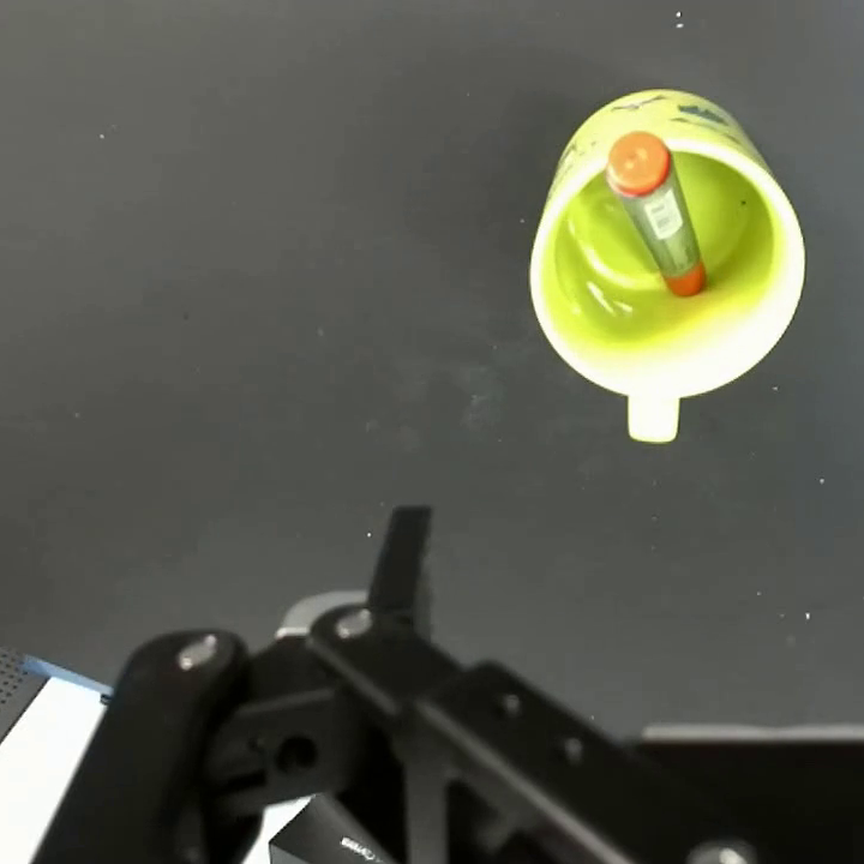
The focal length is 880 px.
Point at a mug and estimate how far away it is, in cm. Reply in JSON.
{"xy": [659, 346], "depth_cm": 33.1}
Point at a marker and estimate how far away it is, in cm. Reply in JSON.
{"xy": [643, 178], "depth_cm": 24.6}
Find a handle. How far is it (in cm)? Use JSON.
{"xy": [654, 412], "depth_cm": 32.8}
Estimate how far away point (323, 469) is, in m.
0.462
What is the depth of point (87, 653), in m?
0.553
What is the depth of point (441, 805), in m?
0.096
